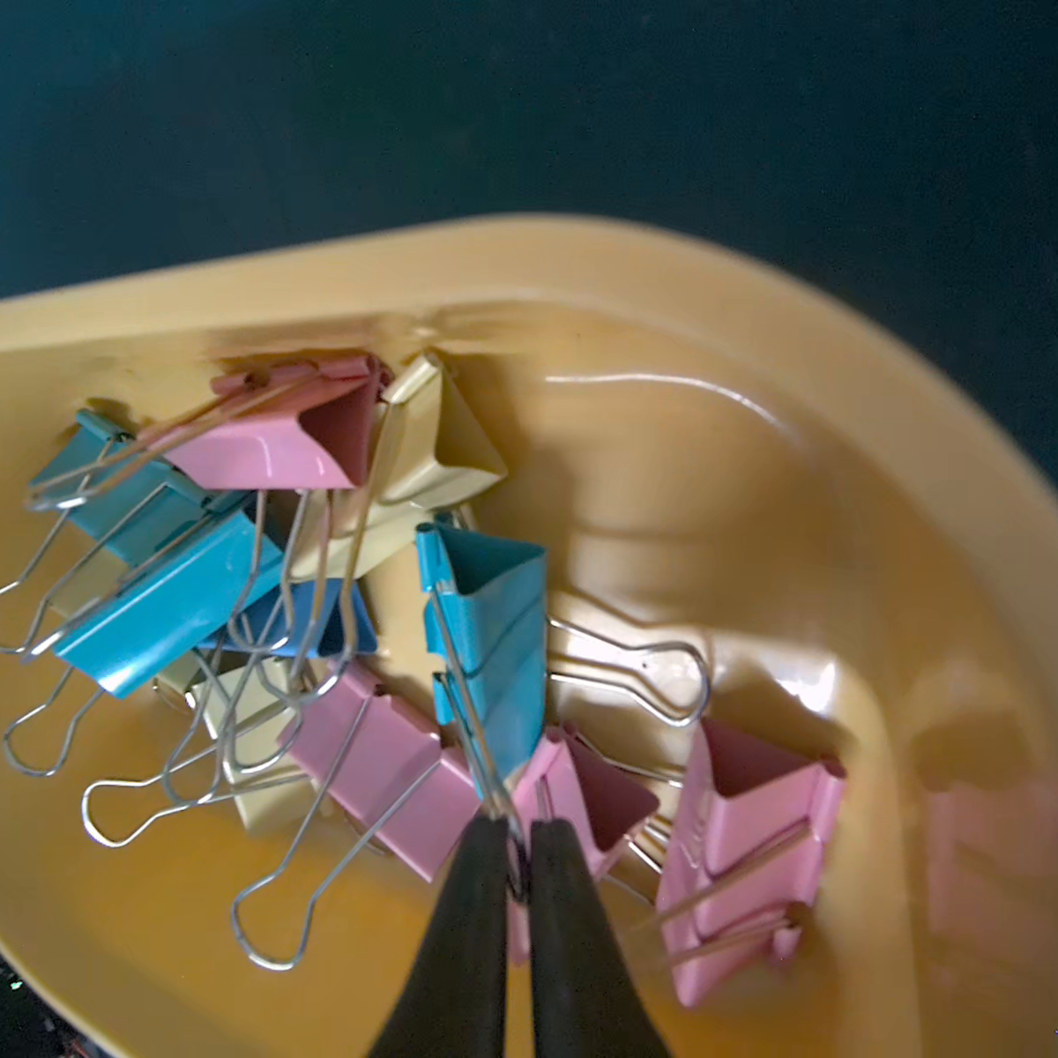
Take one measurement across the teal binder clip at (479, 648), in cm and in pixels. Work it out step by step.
True size ≈ 2.4 cm
Edges: (429, 648), (545, 648)
Size in the image = 545 − 429 = 116 px
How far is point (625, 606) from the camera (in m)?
0.12
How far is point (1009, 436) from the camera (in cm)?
8.9
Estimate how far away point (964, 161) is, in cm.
8.3
